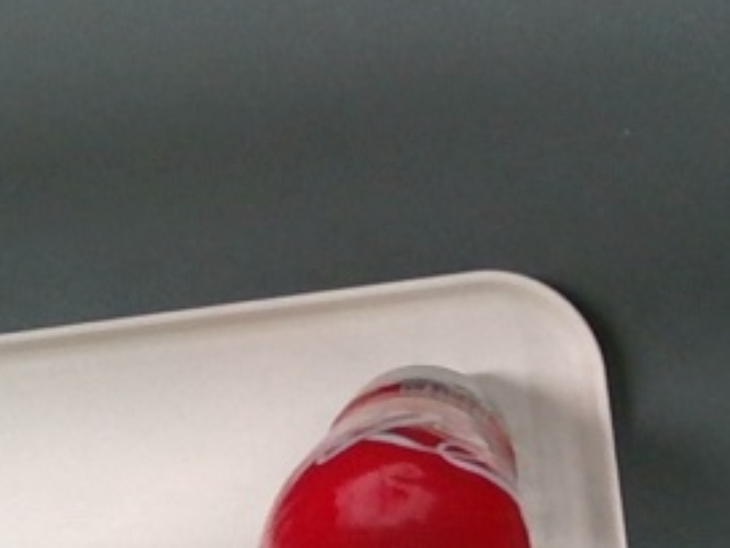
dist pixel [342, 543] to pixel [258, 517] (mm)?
about 179 millimetres
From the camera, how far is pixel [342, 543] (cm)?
about 15.5 centimetres
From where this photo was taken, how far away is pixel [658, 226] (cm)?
about 31.0 centimetres
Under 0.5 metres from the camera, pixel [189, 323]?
yes
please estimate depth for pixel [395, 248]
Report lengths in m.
about 0.328 metres
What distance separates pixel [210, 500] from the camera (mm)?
about 332 millimetres
